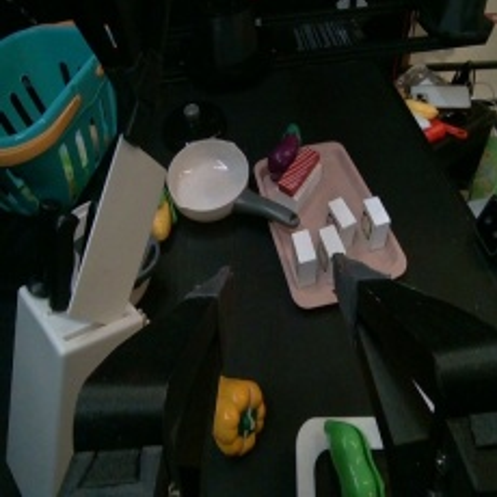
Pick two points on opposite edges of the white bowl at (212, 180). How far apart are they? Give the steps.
Physical span ≈ 12.3 cm
Edge pixels: (207, 139), (207, 221)
Apparent span = 221 - 139 = 82 px
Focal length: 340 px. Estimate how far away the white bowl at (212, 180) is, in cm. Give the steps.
Depth = focal length × physical span / apparent span = 340 × 12.3 / 82 = 51.0 cm
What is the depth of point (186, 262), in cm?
44.1
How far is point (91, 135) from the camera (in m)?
0.533
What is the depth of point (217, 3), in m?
0.637
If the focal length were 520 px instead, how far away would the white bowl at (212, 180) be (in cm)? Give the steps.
Depth = focal length × physical span / apparent span = 520 × 12.3 / 82 = 78.0 cm
